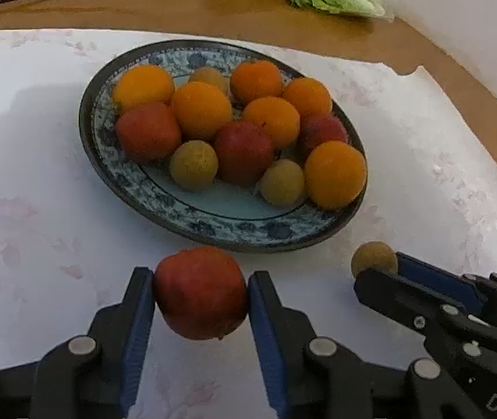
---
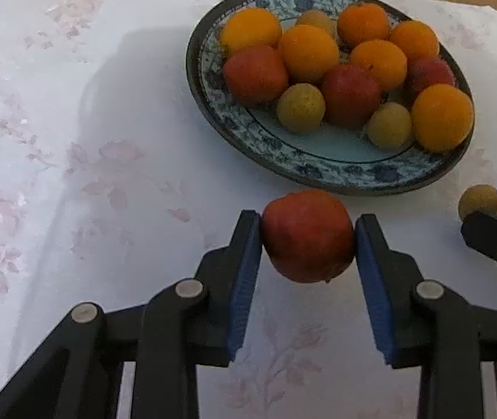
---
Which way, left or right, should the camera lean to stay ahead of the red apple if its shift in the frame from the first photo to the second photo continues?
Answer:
Right
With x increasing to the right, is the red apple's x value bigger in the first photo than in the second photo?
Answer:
No
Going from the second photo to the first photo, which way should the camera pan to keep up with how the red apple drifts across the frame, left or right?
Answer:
Left
